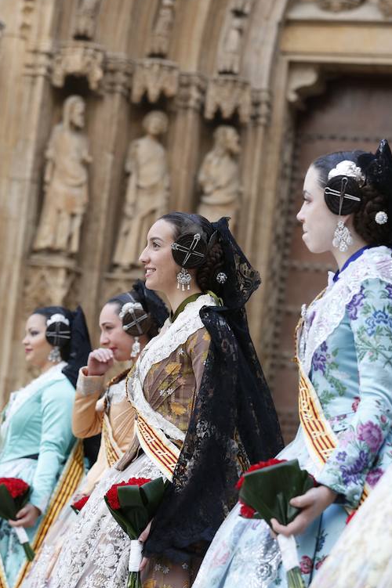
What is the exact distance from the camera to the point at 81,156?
1674 centimetres

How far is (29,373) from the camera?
53.6 ft

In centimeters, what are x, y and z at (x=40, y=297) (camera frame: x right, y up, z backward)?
(-119, -2, -1648)

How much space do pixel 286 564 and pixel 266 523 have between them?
0.82 feet

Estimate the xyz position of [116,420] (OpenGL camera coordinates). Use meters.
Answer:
(-0.31, -0.49, -8.32)

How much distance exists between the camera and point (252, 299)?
17355mm

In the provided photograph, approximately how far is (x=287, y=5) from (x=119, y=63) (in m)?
1.61

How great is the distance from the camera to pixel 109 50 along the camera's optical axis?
17.0 meters

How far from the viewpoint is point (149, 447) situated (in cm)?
677

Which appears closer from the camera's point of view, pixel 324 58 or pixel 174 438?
pixel 174 438

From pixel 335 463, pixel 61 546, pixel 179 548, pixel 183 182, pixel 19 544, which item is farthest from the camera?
pixel 183 182

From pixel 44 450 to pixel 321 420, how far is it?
13.6 feet

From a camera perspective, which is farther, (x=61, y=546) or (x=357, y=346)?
(x=61, y=546)

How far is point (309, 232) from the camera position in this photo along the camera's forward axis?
574cm

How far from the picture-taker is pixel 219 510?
253 inches

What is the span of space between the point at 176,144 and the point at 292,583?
12343mm

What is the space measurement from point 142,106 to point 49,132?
94 centimetres

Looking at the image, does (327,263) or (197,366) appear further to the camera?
(327,263)

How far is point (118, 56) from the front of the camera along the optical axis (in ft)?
55.6

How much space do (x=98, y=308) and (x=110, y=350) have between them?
28.5ft

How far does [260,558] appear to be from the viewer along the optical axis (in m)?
5.22

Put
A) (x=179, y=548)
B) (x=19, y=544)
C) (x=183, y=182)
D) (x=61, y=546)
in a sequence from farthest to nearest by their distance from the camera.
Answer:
(x=183, y=182)
(x=19, y=544)
(x=61, y=546)
(x=179, y=548)

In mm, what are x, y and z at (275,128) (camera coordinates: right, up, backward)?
(649, 1349, -17527)
